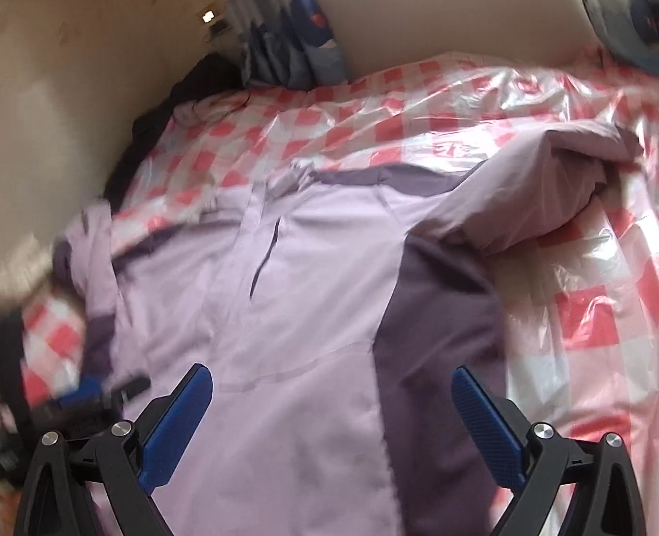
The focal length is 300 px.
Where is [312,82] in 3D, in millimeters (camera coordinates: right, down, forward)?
(-54, -614, 840)

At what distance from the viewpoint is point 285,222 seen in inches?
15.95

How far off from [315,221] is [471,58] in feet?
2.50

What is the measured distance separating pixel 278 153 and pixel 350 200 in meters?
0.34

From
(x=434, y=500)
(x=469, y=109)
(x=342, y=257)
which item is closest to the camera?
(x=434, y=500)

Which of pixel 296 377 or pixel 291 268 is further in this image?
pixel 291 268

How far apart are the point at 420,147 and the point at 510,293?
0.34 metres

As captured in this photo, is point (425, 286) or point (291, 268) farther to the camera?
point (291, 268)

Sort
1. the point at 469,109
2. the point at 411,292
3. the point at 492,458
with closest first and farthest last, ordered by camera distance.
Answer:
the point at 492,458 → the point at 411,292 → the point at 469,109

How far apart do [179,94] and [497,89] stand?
95.3 cm

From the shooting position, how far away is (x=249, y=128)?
0.73 meters

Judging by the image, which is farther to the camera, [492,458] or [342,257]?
[342,257]

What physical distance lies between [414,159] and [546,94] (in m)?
0.38

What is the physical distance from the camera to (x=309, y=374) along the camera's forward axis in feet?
0.68

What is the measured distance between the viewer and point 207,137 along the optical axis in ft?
2.35

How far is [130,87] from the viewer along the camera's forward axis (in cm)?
80.7

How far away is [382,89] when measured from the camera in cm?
69.8

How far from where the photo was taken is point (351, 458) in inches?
6.16

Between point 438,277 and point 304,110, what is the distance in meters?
0.62

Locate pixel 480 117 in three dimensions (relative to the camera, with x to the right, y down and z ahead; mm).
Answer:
(301, -306, 485)

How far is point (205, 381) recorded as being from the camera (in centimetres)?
10.5

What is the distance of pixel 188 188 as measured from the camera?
68.9 centimetres

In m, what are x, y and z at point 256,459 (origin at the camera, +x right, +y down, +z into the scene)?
(-0.051, 0.131, 0.169)
